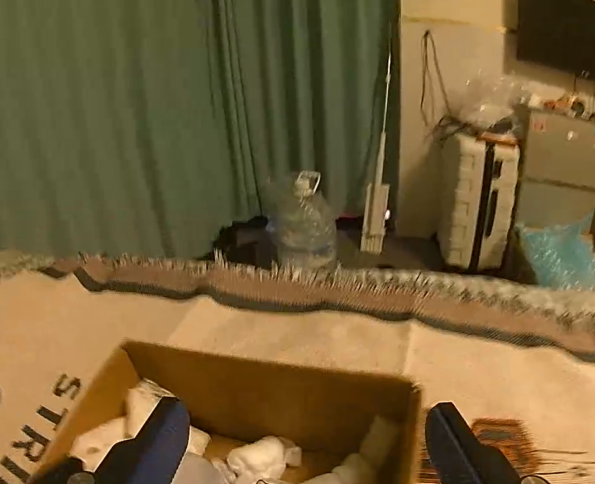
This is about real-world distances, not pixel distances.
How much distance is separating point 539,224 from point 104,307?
5.298 ft

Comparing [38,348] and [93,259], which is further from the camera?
[93,259]

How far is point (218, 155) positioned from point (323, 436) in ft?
6.226

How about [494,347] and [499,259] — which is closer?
[494,347]

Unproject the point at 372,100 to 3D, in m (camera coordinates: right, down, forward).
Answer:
(0.370, -0.729, 1.871)

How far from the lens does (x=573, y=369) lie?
319 mm

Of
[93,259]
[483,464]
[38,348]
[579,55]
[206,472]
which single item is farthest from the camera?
[579,55]

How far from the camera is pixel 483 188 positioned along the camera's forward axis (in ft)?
4.718

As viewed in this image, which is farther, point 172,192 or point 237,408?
point 172,192

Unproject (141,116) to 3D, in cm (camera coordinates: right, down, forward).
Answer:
(-59.1, -49.4, 135.7)

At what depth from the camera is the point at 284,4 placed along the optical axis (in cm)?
174.5

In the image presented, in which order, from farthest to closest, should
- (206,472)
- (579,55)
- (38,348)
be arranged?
(579,55) > (38,348) > (206,472)

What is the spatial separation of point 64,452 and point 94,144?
117.1cm

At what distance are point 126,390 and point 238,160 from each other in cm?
194.4

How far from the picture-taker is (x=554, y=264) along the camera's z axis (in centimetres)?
114.5

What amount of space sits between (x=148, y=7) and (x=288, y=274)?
1.396 meters

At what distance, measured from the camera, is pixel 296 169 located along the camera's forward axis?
2.126 meters

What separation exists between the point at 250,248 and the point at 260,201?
1.432 ft

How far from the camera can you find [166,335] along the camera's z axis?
0.409 meters

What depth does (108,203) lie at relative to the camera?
122.8 centimetres

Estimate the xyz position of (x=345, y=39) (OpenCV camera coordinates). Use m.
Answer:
(0.231, -1.030, 1.772)

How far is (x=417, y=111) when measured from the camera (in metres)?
1.783

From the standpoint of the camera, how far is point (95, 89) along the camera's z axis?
1101mm
